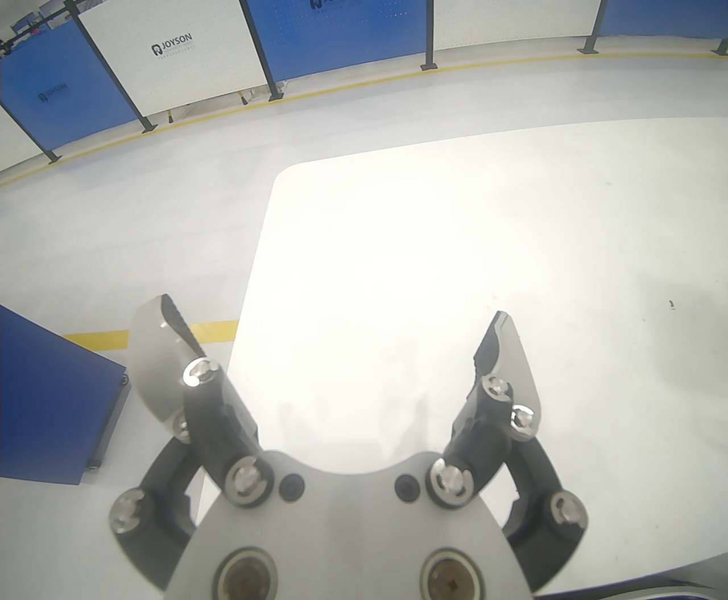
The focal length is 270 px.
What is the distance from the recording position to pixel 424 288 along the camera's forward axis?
1.065 ft

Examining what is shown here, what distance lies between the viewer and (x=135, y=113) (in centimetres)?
272.0

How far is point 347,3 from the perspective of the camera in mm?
2000

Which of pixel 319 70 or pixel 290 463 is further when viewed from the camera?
pixel 319 70

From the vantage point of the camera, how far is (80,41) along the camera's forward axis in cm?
209.6

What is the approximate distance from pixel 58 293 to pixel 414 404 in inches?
91.85

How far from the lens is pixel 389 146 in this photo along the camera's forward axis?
175.9cm

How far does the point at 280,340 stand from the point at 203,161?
2.42 meters

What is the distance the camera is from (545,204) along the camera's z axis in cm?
37.6

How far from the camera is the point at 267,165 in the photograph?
1.91m

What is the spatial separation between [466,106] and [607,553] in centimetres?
239.6

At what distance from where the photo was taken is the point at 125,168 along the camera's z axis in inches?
93.02

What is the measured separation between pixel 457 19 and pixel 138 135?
3.30m

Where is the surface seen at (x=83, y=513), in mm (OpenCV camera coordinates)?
(-1012, 801, 903)

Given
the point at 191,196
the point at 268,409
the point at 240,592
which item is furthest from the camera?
the point at 191,196

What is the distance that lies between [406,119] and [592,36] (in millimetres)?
1986

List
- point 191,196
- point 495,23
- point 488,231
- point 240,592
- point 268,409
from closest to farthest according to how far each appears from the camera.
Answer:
point 240,592
point 268,409
point 488,231
point 191,196
point 495,23

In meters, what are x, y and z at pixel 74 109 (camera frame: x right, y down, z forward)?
(-3.042, -2.062, 2.632)

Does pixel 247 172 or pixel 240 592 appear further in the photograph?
pixel 247 172

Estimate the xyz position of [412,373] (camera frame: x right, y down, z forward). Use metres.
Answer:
(0.057, 0.073, 0.268)

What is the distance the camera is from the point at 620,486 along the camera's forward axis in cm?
18.7

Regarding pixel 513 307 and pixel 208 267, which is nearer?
pixel 513 307

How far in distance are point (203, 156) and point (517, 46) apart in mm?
2945
